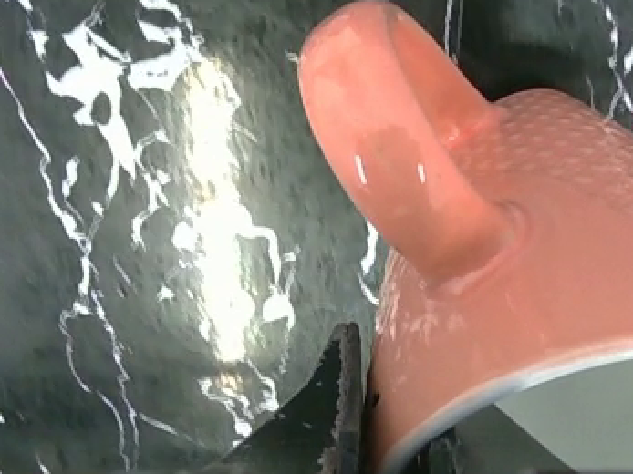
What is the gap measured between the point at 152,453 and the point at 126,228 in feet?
0.263

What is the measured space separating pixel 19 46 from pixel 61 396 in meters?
0.110

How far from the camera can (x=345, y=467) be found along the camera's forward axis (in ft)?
0.265

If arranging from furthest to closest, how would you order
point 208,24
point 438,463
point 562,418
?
point 208,24, point 562,418, point 438,463

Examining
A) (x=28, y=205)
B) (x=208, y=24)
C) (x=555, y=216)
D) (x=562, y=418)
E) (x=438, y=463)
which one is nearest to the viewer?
(x=438, y=463)

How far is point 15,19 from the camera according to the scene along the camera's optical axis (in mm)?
196

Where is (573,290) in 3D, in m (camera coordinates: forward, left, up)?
(0.086, -0.032, -0.007)

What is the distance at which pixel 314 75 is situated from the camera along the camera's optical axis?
3.71 inches

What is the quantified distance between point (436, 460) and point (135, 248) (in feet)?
0.503

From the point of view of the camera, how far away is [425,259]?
0.320ft

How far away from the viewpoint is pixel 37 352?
236 millimetres

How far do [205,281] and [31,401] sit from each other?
7.7 cm

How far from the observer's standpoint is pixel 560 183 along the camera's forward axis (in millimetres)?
109

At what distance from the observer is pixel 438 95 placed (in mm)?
137

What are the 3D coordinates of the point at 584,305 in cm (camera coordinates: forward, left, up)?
(8.4, -3.3, -0.8)

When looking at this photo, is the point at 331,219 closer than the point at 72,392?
Yes

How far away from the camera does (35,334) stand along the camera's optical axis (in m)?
0.233

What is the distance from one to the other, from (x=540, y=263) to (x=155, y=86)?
0.134m

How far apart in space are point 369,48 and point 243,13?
4.03 inches

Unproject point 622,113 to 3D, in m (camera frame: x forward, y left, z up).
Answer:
(0.180, -0.080, 0.032)

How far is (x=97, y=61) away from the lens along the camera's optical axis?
0.647 feet

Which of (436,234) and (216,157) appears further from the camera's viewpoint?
(216,157)

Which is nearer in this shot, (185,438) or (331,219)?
(331,219)
